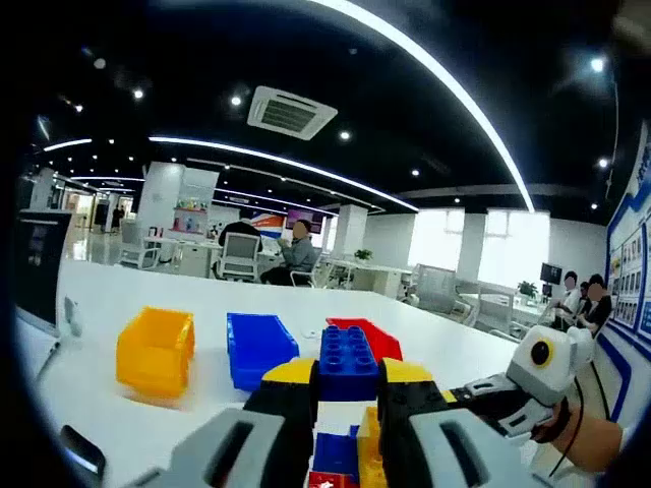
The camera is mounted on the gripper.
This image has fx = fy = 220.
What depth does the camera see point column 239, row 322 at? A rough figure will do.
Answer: 0.4 meters.
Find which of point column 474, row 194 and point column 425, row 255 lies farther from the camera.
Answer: Point column 425, row 255.
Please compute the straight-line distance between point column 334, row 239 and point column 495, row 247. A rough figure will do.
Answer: 4.1 meters.
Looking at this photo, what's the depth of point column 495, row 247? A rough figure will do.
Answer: 3.8 meters.
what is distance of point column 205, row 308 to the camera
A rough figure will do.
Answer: 0.6 meters.
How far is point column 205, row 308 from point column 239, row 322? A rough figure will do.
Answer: 0.3 meters.
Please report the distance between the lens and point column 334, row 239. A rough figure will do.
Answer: 5.7 meters.
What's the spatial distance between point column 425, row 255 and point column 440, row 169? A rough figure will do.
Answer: 2.4 meters.
